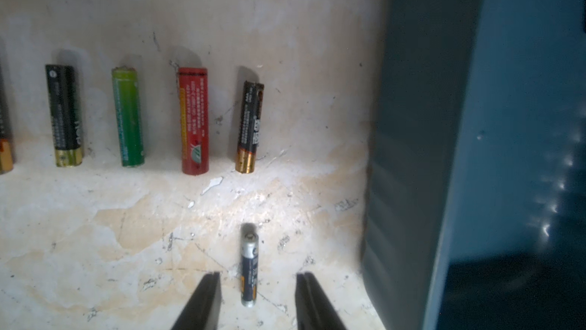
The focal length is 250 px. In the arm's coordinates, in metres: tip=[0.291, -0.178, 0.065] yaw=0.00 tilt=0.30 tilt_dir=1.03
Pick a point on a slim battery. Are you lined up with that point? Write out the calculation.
Slim battery: pixel (249, 267)
Going straight down, the gripper lands at: (251, 215)
Error right in the picture ≈ -0.002 m
Error up in the picture ≈ -0.026 m
Picture right, in the arm's axes = (cos(yaw), sin(yaw)) = (cos(0.00), sin(0.00)) = (1.000, 0.000)
Picture up, in the arm's axes = (-sin(yaw), cos(yaw)) = (0.000, 1.000)
Move = error right · picture right + error up · picture up = -0.002 · (1.000, 0.000) + (-0.026) · (0.000, 1.000) = (-0.002, -0.026) m
Target = tip + move = (0.291, -0.178) + (-0.002, -0.026) = (0.289, -0.204) m
Distance to move = √((-0.002)² + (-0.026)²) = 0.026 m
Lined up (within 0.02 m)? 0.026 ≥ 0.02, so no
